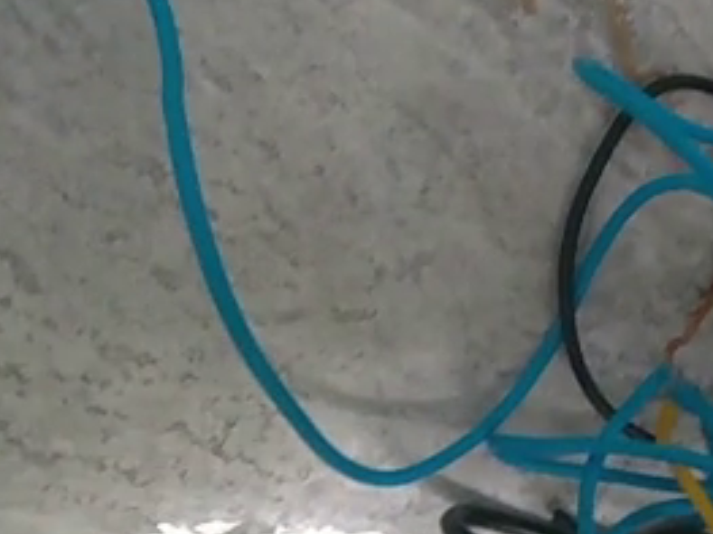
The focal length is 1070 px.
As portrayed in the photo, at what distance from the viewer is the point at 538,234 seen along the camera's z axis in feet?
0.422

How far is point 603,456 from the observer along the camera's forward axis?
128 millimetres

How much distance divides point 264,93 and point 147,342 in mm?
29

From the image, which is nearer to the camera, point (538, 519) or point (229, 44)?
point (229, 44)

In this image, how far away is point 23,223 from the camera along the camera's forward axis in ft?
0.371

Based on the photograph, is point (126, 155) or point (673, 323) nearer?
point (126, 155)

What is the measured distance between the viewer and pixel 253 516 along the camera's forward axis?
0.413ft

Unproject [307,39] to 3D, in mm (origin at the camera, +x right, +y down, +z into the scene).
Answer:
(-5, -24, 117)

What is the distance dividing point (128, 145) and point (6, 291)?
0.063ft

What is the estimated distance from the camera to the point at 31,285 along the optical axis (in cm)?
11.5

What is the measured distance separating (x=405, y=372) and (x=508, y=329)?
0.014 metres

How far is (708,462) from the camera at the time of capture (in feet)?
0.426

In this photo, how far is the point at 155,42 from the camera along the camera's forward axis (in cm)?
11.3

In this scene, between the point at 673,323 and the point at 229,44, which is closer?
the point at 229,44

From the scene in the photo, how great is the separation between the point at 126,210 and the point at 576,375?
0.187 ft

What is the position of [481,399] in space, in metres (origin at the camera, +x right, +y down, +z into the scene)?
(0.015, 0.016, 0.131)

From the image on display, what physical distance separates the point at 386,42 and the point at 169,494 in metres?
0.056

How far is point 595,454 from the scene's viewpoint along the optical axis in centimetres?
12.7

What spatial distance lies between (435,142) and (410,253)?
0.013 metres

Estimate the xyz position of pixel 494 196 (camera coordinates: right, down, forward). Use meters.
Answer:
(0.017, -0.008, 0.126)

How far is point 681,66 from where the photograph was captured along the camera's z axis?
0.129 meters
